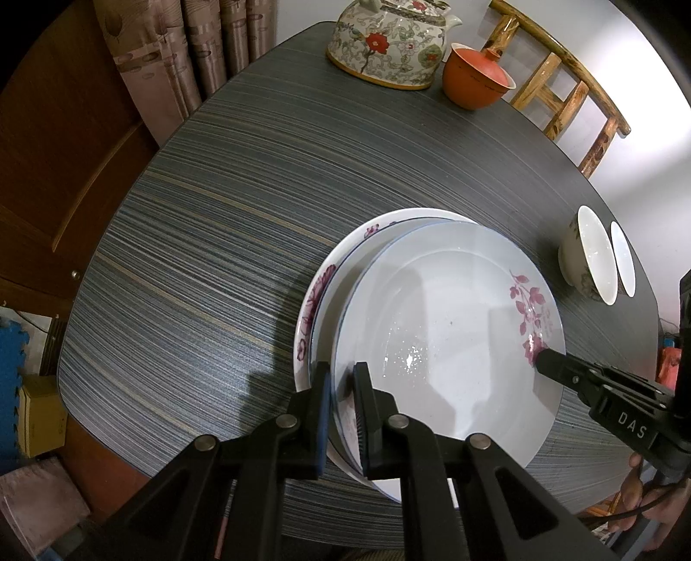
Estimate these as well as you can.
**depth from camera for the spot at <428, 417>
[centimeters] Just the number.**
14

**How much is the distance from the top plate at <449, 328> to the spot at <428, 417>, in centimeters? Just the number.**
6

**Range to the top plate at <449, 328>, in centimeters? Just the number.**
15

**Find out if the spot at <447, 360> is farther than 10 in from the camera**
No

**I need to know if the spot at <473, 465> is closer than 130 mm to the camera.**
Yes

